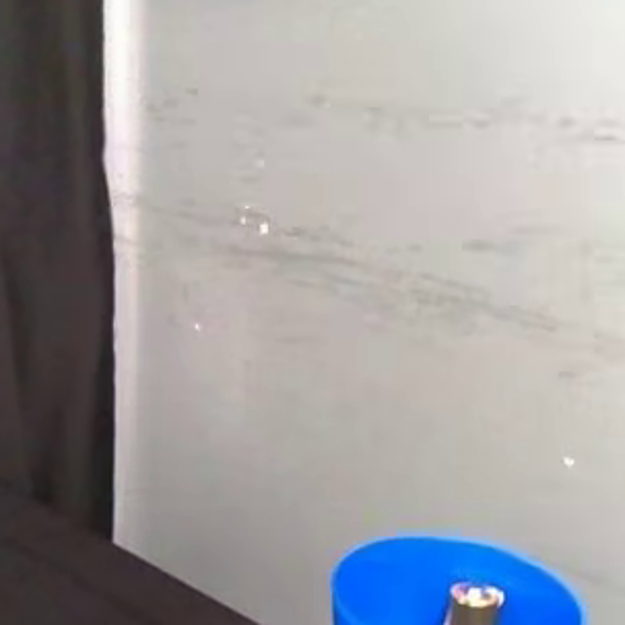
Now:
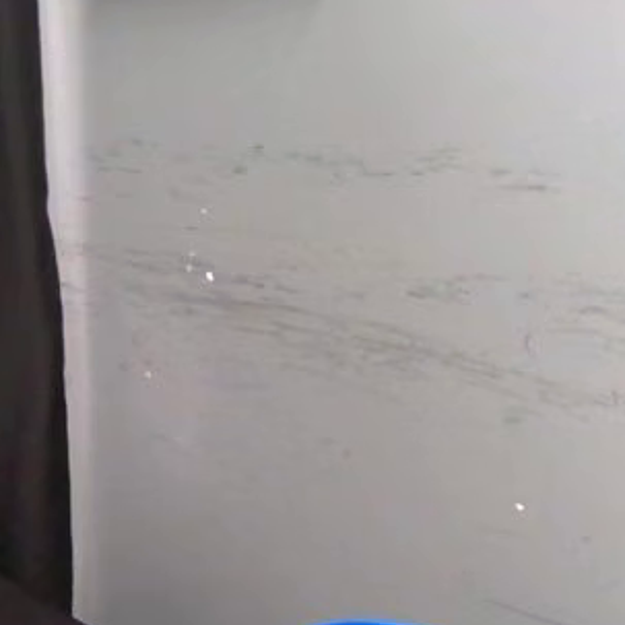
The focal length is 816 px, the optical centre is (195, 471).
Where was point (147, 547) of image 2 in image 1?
[189, 499]
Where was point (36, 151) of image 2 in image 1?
[94, 100]
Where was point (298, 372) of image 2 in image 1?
[349, 325]
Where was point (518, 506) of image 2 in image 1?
[568, 460]
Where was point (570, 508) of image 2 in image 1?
[620, 462]
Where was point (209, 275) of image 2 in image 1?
[263, 227]
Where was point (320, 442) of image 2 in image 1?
[369, 395]
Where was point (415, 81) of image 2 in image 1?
[484, 30]
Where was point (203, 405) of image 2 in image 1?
[252, 357]
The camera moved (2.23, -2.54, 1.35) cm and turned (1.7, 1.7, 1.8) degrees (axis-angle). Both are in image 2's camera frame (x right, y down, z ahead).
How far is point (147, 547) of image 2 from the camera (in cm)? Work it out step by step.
Match in image 1: (189, 499)
Lens distortion: small
With the camera's turn undone = (189, 499) rotated by (-1.7, -1.7, -1.8) degrees = (166, 524)
Parallax in y = 524 - 547 = -23 px
Pixels from centre = 524 - 471 = 53 px
Depth = (focal length * move down - pixels from centre * move ahead) / parallax = (816 * (-2.54) - 53 * 1.35) / (-23) = (-2072.64 - 71.55) / (-23) = -2144.19 / (-23) = 93.2 cm
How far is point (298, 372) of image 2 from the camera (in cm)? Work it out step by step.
Match in image 1: (349, 325)
Lens distortion: small
With the camera's turn undone = (349, 325) rotated by (-1.7, -1.7, -1.8) degrees = (319, 346)
Parallax in y = 346 - 372 = -26 px
Pixels from centre = 346 - 471 = -125 px
Depth = (focal length * move down - pixels from centre * move ahead) / parallax = (816 * (-2.54) - (-125) * 1.35) / (-26) = (-2072.64 - (-168.75)) / (-26) = -1903.89 / (-26) = 73.2 cm
